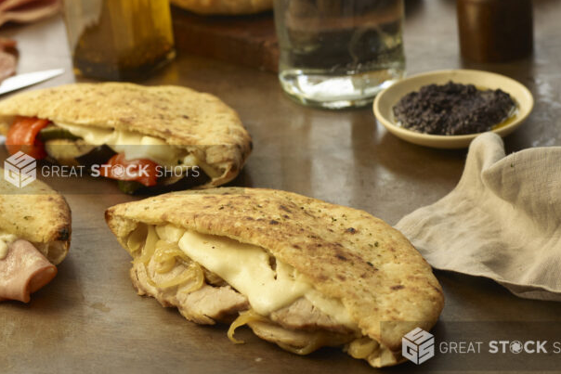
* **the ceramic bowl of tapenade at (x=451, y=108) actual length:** 4.0 inches.
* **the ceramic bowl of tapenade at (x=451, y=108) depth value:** 36.6 inches.
